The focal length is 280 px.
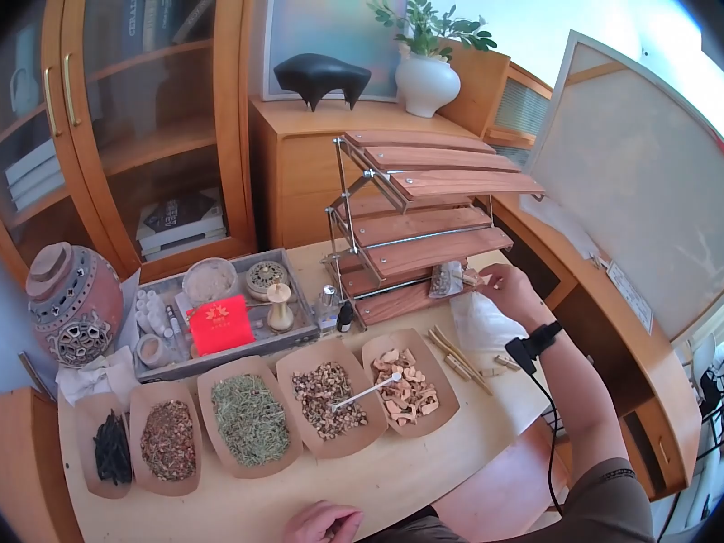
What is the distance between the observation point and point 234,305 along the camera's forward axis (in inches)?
15.37

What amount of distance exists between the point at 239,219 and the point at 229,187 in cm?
10.0

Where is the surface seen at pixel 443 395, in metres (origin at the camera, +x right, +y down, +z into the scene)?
(0.129, 0.194, 0.395)

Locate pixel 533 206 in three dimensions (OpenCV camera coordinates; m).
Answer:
(0.595, -0.229, 0.816)

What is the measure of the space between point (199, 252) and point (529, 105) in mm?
1351

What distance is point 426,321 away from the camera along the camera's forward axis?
19.72 inches

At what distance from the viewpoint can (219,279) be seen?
43.3cm

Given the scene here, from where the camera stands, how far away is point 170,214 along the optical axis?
25.71 inches

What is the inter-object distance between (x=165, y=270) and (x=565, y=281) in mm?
1139

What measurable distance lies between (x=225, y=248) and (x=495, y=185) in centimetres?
66.3

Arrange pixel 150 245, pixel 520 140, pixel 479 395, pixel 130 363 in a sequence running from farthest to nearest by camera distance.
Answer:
pixel 520 140, pixel 150 245, pixel 479 395, pixel 130 363

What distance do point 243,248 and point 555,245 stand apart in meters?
0.929

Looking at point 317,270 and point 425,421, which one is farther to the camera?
point 317,270

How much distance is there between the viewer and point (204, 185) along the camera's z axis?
0.738 metres

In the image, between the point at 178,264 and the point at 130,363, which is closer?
the point at 130,363

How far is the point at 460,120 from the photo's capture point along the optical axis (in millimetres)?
844

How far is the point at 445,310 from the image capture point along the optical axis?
0.521m

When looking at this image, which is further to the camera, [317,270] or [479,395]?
[317,270]

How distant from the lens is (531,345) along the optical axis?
382 mm

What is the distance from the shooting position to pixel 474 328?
0.494 meters

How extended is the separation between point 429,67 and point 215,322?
0.867 m

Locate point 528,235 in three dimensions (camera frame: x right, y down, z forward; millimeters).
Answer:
(518, -116, 756)

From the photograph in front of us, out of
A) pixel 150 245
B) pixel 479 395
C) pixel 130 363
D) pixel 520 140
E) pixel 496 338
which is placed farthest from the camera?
pixel 520 140
